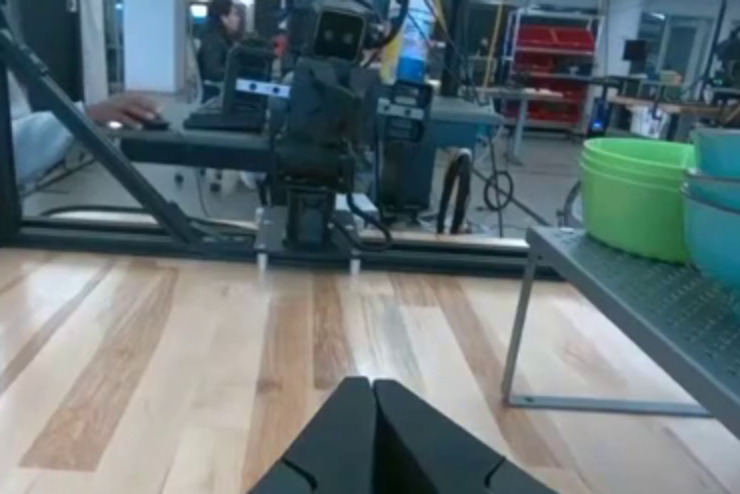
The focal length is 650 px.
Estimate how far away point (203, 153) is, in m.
1.14
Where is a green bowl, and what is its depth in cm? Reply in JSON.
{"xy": [633, 211], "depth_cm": 38.5}
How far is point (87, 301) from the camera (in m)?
0.62
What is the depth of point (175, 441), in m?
0.42
